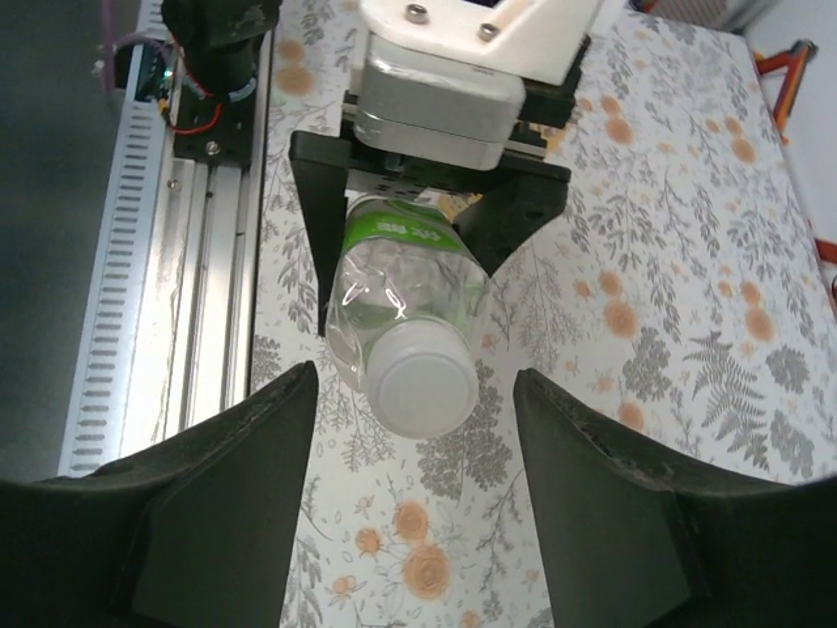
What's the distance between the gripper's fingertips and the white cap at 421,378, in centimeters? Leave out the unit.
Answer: 0.5
